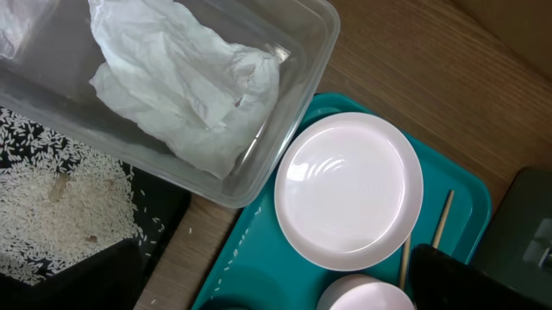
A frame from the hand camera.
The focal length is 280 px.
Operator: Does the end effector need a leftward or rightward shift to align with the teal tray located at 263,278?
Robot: left
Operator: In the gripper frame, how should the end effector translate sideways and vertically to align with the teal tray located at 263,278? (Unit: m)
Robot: left by 0.016 m and down by 0.207 m
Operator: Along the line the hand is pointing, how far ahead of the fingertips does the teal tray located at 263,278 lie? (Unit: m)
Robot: approx. 0.165 m
